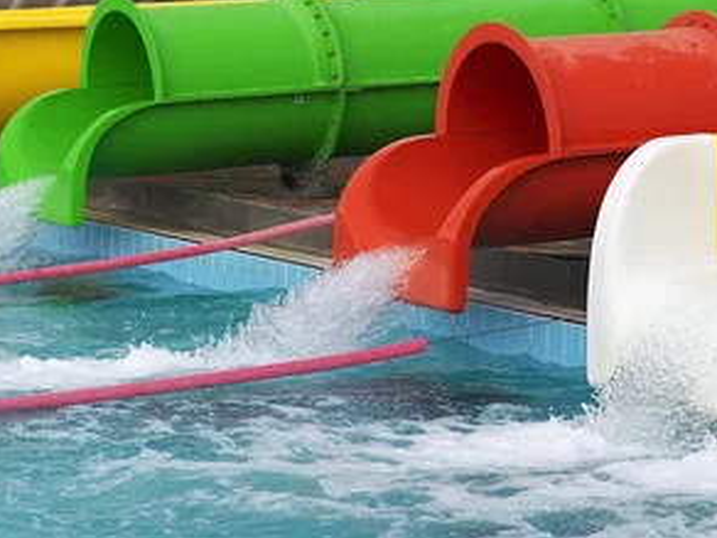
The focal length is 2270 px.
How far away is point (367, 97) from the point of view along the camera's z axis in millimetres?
9764

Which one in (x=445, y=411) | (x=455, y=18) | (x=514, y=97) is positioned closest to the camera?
(x=445, y=411)

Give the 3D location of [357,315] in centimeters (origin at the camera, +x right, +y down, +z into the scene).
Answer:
(0, 16, 764)

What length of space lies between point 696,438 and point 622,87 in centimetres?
158

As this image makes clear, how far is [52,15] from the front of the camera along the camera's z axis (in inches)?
446

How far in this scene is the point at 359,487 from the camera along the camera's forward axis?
5.92 metres

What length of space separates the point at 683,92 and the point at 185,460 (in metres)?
2.30

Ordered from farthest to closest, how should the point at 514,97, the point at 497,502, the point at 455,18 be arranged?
the point at 455,18, the point at 514,97, the point at 497,502

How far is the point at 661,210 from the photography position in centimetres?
656

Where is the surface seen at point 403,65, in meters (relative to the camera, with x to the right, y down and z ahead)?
(0.20, -0.88, 9.78)

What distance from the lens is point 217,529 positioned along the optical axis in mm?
5565

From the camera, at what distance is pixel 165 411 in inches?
272

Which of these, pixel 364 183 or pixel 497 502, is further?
pixel 364 183

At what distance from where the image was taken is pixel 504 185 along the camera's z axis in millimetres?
7222

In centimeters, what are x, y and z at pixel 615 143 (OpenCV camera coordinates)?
(83, -41, 735)

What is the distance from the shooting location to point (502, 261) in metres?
8.17

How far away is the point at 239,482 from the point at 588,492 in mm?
918

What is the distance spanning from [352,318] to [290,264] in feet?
4.13

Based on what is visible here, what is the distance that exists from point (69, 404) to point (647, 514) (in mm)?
2055

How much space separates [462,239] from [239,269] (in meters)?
2.18

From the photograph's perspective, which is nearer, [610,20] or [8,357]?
[8,357]

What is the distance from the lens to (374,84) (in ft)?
31.9
